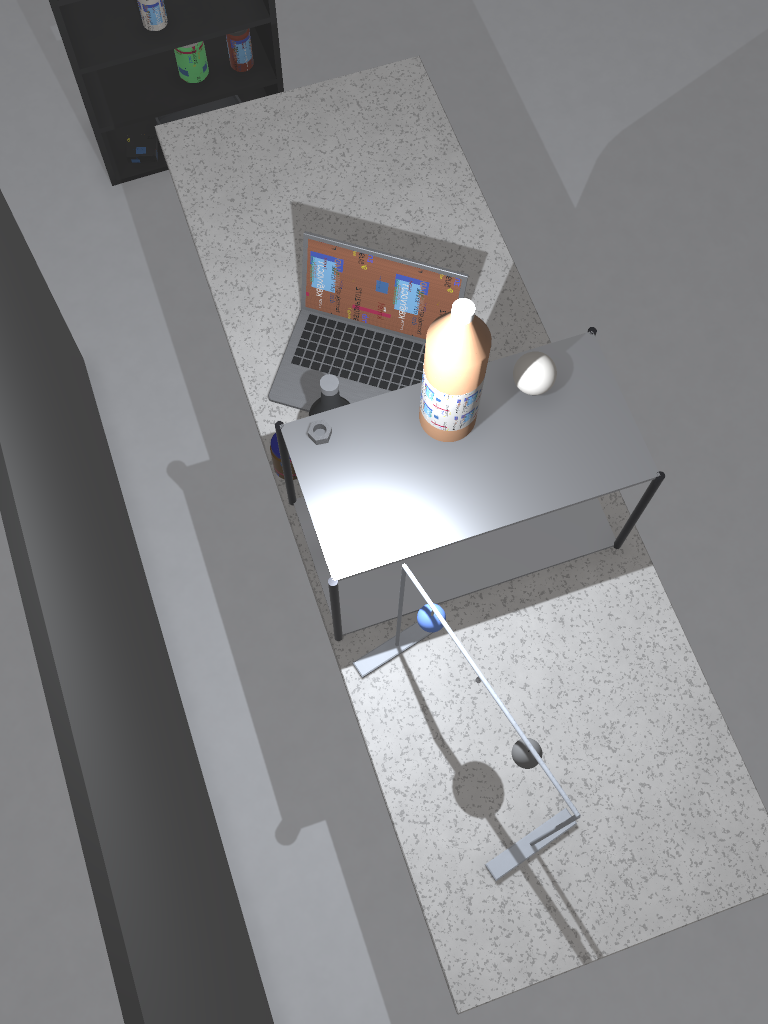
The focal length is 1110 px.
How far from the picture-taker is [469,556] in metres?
1.943

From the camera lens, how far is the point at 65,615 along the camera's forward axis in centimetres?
147.1

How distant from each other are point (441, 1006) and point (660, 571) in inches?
45.44

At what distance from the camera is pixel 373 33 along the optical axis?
341.5 cm

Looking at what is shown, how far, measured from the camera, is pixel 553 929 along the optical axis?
1.731m

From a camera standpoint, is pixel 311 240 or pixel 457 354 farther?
pixel 311 240

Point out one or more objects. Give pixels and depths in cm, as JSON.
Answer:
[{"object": "laptop", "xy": [361, 321], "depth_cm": 209.7}, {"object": "nut", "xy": [320, 425], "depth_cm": 168.0}]

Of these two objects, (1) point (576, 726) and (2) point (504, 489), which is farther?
(1) point (576, 726)

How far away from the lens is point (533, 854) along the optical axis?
5.779 ft

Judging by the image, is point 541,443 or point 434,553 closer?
point 541,443

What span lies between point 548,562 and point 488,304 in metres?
0.535

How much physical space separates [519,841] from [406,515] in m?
0.566

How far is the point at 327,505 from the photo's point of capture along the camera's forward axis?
5.398 ft

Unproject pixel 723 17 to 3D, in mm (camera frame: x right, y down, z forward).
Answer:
(1059, -1543, 3455)

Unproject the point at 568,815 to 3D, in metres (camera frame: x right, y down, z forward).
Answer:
(0.297, 0.488, 1.782)

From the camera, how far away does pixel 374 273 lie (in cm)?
199.3

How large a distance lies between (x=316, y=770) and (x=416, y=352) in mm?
1069

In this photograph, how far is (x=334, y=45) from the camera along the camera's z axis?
133.68 inches
